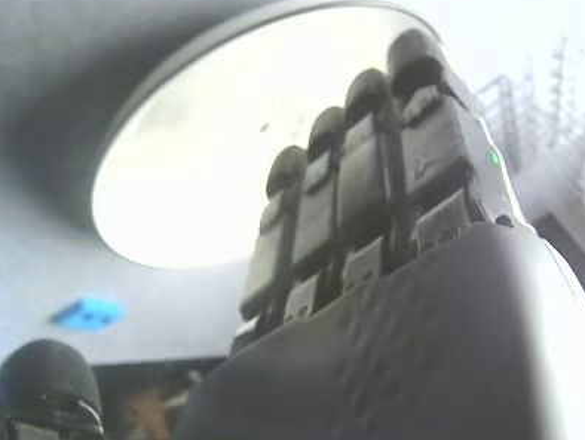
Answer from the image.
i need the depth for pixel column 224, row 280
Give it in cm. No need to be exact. 42
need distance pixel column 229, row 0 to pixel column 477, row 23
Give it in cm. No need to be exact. 16
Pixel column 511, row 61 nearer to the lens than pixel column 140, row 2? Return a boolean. false
